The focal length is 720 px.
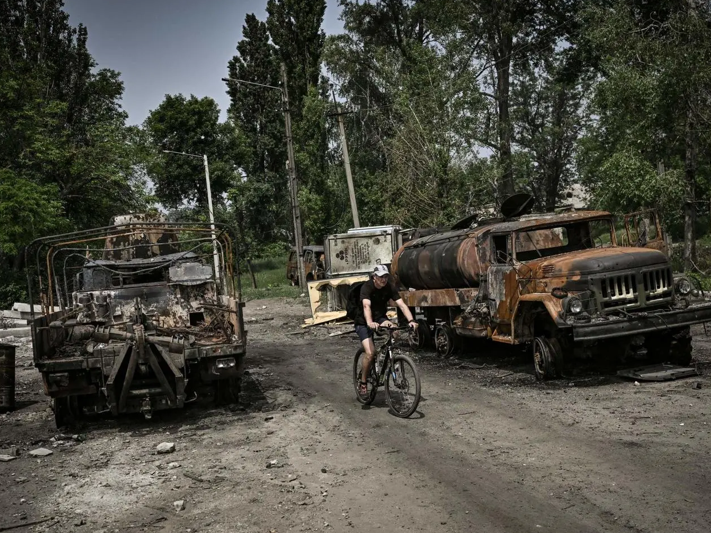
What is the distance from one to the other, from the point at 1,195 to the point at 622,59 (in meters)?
22.2

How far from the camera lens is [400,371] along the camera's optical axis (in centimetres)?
878

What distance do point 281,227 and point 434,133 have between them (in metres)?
24.5

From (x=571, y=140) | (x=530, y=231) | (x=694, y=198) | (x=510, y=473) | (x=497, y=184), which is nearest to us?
(x=510, y=473)

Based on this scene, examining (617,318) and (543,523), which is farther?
(617,318)

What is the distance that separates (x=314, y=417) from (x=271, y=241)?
42.2 metres

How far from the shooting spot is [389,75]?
39.5m

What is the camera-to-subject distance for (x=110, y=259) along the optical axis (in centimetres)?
1462

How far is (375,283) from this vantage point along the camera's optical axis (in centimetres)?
908

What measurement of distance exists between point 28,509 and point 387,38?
4050 centimetres

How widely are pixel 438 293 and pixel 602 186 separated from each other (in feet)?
53.4

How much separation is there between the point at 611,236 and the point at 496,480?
7.07 metres

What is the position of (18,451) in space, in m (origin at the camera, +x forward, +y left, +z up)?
(8.47, 3.92, -2.16)

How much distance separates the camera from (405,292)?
51.0 feet

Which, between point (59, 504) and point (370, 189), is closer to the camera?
point (59, 504)

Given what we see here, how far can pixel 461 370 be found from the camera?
12236mm

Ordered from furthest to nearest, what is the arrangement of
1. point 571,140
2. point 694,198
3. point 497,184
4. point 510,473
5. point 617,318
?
point 571,140, point 497,184, point 694,198, point 617,318, point 510,473

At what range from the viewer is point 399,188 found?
94.3 feet

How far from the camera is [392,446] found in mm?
7396

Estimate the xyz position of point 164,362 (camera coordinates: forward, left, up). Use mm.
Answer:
(9263, 2441, -1228)

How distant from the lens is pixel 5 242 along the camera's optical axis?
27171 millimetres

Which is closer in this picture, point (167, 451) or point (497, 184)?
point (167, 451)

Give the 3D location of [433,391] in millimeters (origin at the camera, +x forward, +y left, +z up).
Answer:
(10382, -1123, -1793)
